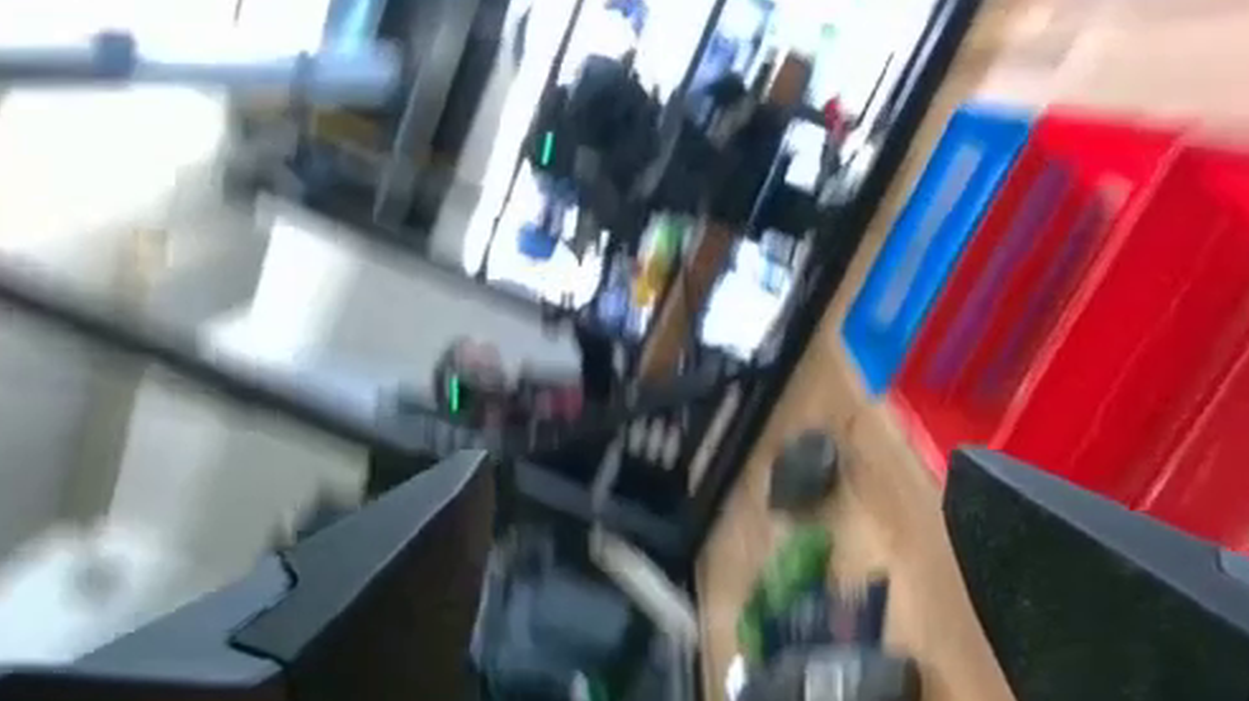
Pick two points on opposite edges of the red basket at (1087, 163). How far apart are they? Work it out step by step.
Actual size ~ 15.5 cm
Edges: (913, 438), (1114, 123)
Size in the image = sqrt((1114 - 913)**2 + (438 - 123)**2) = 374 px
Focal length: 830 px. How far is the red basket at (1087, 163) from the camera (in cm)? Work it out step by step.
Depth = focal length * actual size / size in the image = 830 * 15.5 / 374 = 34.4 cm
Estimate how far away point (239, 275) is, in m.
3.846
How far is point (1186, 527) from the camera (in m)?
0.273
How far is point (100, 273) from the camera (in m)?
3.120
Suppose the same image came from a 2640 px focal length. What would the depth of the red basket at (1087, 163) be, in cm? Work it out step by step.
Depth = focal length * actual size / size in the image = 2640 * 15.5 / 374 = 109.4 cm
